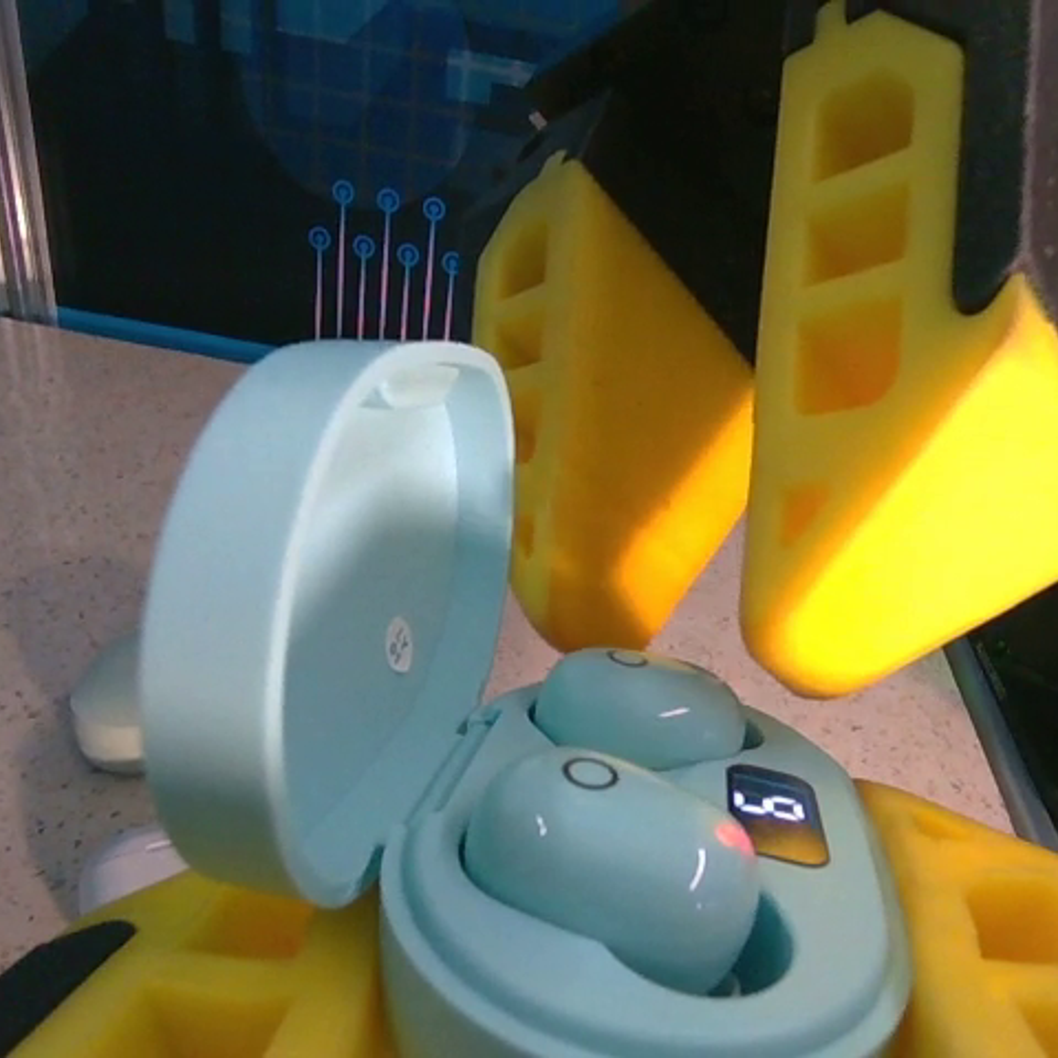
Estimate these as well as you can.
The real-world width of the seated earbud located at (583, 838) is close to 1 cm.
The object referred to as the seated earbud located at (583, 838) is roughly 2 cm long.
